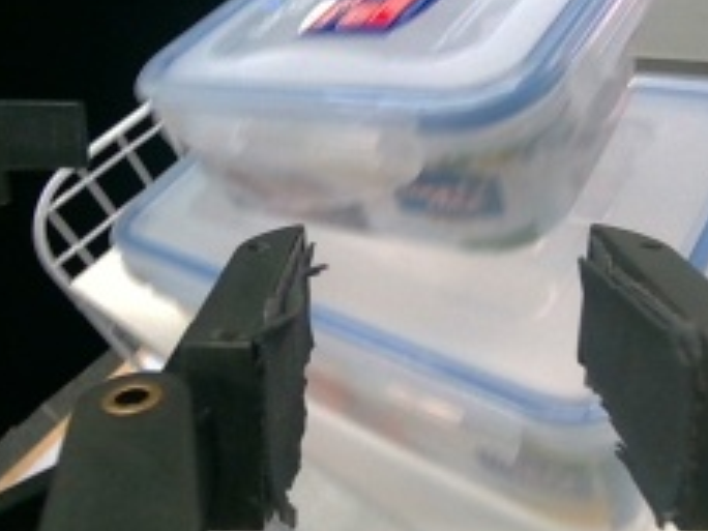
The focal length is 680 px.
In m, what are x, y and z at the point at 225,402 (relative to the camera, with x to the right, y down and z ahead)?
(-0.014, 0.015, 0.073)

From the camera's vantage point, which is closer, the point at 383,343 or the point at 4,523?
the point at 4,523

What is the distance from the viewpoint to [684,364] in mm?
70

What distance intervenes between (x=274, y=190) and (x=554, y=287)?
0.093 metres

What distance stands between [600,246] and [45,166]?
0.208m

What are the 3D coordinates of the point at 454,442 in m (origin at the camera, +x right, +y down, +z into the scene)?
(0.027, 0.047, 0.181)

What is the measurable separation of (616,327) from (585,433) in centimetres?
5.8

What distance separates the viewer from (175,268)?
0.709 feet

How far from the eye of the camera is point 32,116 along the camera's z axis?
232mm

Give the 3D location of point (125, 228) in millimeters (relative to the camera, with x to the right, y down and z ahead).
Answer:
(-79, -13, 240)

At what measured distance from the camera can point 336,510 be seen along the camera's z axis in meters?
0.426

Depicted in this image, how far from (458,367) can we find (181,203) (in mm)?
129

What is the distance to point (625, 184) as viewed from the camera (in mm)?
180

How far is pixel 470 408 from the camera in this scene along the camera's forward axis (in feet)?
0.491

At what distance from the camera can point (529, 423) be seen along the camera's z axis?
14.0cm

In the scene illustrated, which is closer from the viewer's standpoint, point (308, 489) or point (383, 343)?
point (383, 343)

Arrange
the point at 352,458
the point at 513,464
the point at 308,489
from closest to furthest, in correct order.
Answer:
the point at 513,464 → the point at 352,458 → the point at 308,489

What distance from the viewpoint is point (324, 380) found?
19.9 cm

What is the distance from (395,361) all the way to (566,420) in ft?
0.141

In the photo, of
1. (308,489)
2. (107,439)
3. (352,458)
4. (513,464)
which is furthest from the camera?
(308,489)

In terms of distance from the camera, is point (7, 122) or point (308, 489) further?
point (308, 489)

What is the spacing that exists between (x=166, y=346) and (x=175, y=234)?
8.1 centimetres

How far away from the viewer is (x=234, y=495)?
7.6cm
